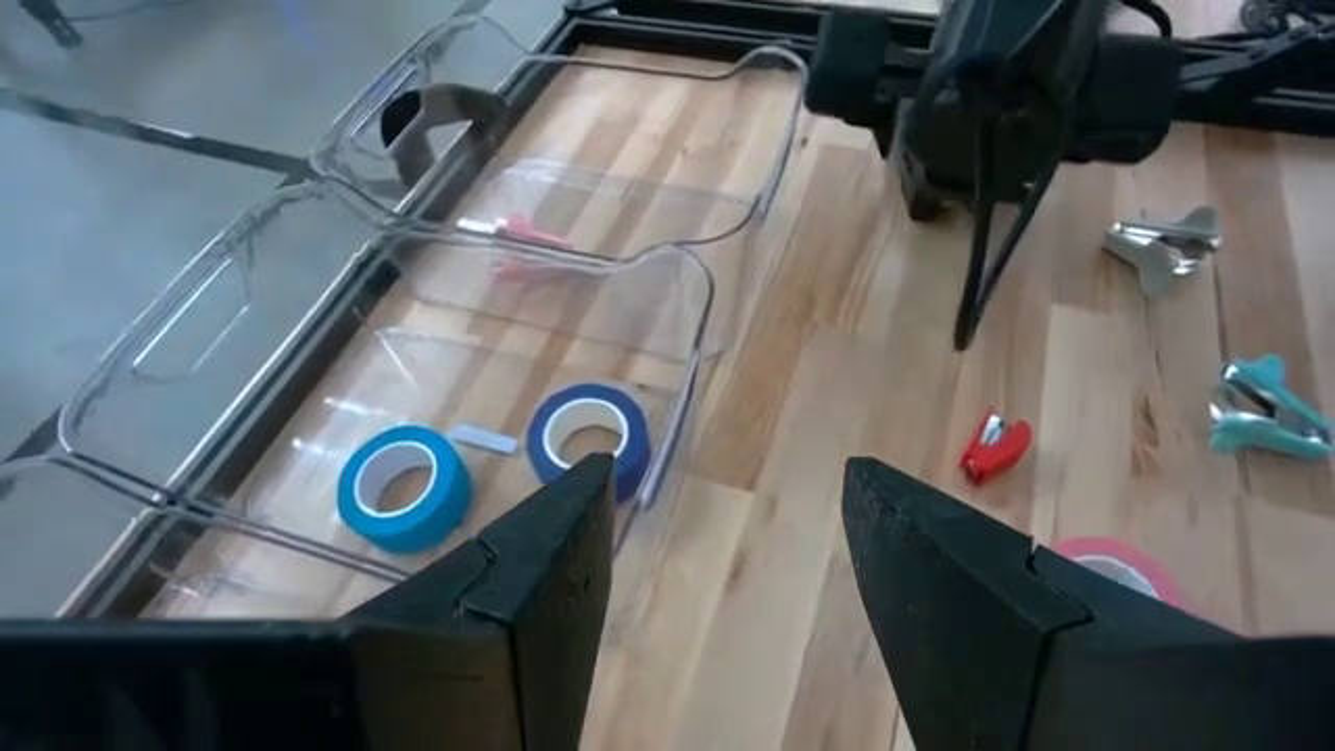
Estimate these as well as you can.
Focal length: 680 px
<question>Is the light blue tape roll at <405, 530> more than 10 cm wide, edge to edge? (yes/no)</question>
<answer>no</answer>
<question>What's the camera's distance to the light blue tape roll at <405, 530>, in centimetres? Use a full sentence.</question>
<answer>The light blue tape roll at <405, 530> appears at a camera distance of 32.7 cm.</answer>
